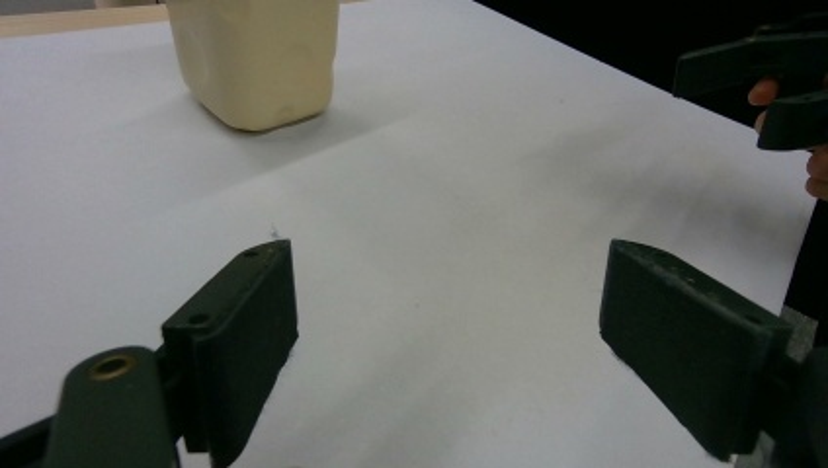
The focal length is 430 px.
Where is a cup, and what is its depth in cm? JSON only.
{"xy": [256, 59], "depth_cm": 24.1}
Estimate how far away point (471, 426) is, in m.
0.171
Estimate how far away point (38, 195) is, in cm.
21.2
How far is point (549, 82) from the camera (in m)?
0.447
